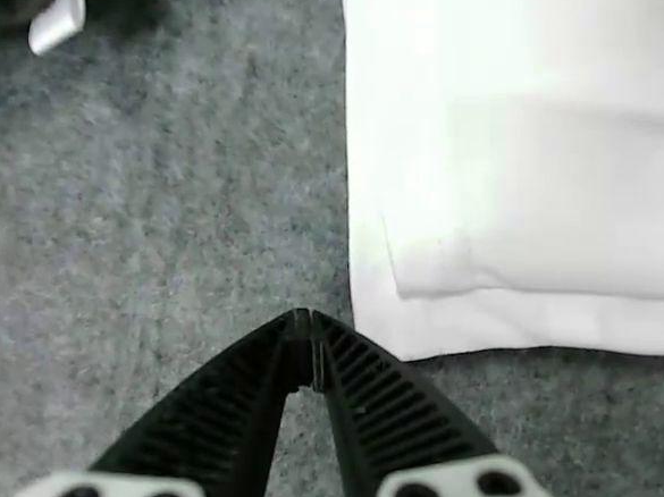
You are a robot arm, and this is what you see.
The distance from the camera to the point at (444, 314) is 133 mm.
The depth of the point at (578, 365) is 131 mm.
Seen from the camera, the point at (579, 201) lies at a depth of 128 mm.
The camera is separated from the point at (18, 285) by 142 mm.
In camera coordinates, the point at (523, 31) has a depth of 126 mm.
